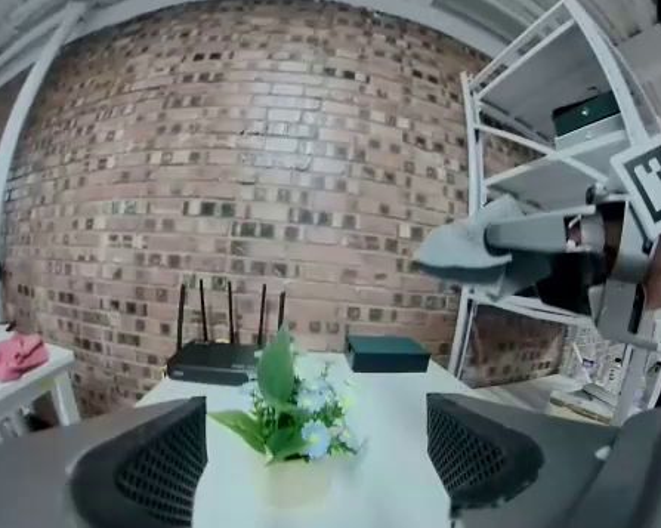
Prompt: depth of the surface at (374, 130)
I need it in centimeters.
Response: 75.1 cm

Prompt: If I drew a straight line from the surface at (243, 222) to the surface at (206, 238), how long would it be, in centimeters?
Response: 13.2 cm

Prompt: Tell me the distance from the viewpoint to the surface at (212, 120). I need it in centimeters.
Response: 66.8 cm

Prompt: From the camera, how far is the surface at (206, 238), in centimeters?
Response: 66.2 cm

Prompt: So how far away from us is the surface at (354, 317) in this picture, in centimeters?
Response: 72.8 cm

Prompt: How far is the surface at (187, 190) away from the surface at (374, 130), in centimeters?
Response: 67.5 cm

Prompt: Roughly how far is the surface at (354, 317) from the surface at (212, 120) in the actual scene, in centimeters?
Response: 84.5 cm

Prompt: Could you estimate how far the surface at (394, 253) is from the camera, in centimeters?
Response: 75.1 cm

